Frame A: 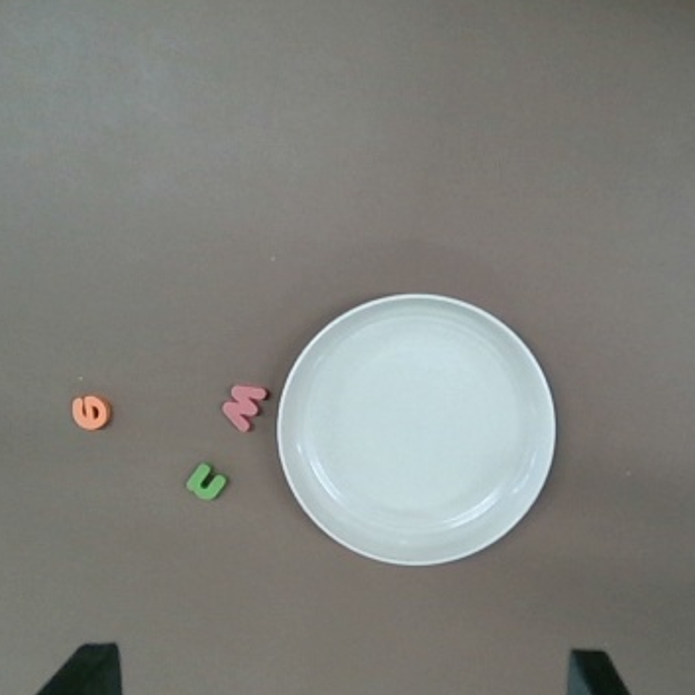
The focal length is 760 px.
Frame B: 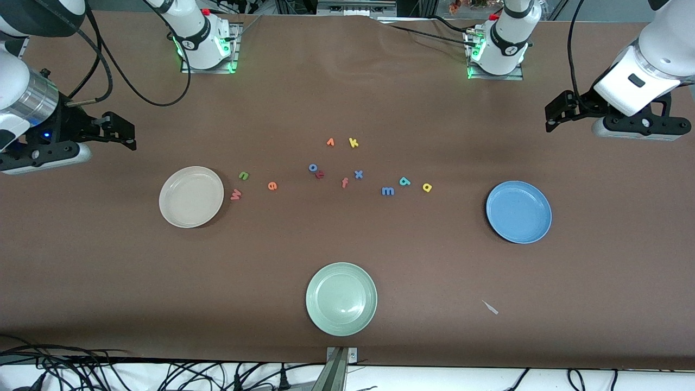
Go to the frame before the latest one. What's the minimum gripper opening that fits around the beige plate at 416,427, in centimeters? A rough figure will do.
Width-wise, the beige plate at 416,427 comes in at 20 centimetres.

